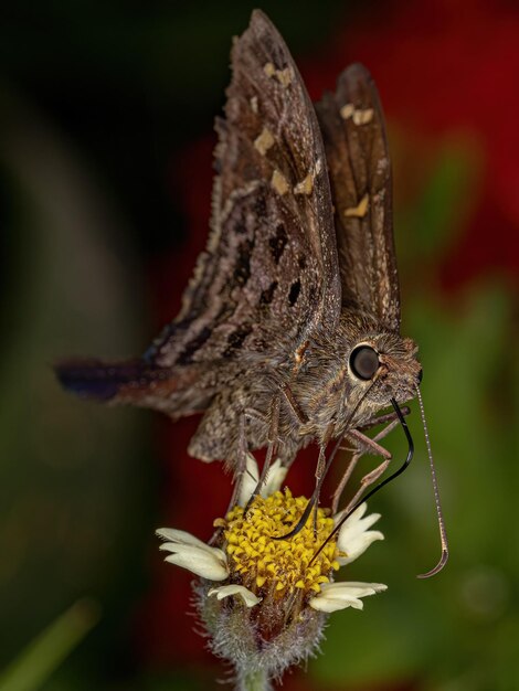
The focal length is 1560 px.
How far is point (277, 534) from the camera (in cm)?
8.3
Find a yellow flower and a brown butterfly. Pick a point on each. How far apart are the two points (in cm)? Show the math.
Yellow flower: pixel (276, 557), depth ≈ 8.2 cm
Brown butterfly: pixel (283, 276), depth ≈ 8.6 cm
Difference in the image plane ≈ 1.5 cm
Depth difference = 8.6 - 8.2 = 0.4 cm
Total distance = √(difference in the image plane² + depth difference²) = √(1.5² + 0.4²) = 1.6 cm
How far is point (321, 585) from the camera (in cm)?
8.2
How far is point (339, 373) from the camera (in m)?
0.082
